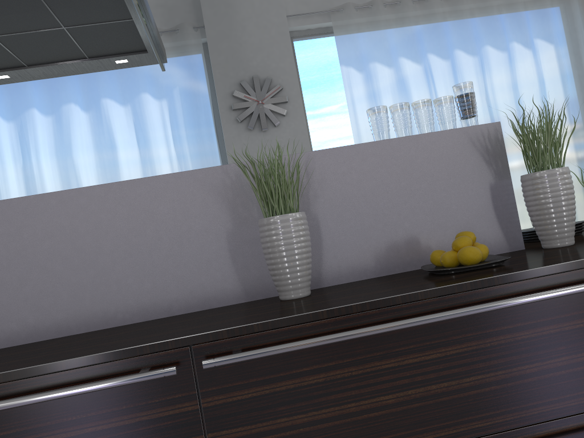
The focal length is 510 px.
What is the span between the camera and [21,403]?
1.04 metres

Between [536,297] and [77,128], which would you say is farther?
[77,128]

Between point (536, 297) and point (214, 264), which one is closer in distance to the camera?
point (536, 297)

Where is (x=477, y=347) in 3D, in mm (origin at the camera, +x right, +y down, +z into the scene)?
(439, 305, 1199)

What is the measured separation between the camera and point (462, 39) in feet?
16.1

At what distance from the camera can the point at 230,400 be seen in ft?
3.71

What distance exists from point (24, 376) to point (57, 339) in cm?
45

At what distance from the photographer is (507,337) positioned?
121 cm

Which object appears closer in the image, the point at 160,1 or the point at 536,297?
the point at 536,297

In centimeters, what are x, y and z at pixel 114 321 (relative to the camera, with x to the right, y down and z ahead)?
(-55, 32, 157)

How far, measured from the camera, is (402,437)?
117cm

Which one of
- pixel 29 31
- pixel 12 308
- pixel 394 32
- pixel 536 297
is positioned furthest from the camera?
pixel 394 32

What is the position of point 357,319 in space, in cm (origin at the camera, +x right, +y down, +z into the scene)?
(15, 23, 117)

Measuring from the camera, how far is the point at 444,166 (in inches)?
67.4

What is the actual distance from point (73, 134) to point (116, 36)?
2528 millimetres

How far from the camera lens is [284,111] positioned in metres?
4.54

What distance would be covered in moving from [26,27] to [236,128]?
2.58 meters

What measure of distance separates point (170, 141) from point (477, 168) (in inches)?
131

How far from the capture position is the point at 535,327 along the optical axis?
4.00ft

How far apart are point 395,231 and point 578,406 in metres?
0.71

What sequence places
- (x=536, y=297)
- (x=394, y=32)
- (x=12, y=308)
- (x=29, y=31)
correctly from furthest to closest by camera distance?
(x=394, y=32) → (x=29, y=31) → (x=12, y=308) → (x=536, y=297)

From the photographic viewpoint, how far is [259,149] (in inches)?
179

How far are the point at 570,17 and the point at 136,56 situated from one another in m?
4.51
